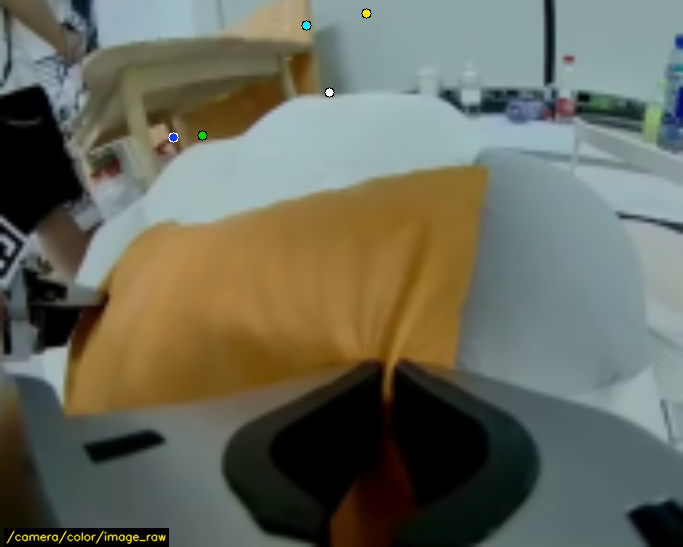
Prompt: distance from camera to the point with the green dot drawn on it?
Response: 1.38 m

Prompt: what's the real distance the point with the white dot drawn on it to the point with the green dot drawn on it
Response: 0.91 m

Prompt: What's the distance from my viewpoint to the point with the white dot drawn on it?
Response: 1.04 m

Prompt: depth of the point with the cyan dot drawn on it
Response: 0.70 m

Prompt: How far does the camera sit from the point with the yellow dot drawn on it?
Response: 0.71 m

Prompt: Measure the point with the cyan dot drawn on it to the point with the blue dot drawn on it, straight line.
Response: 1.26 m

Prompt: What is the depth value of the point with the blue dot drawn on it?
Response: 1.43 m

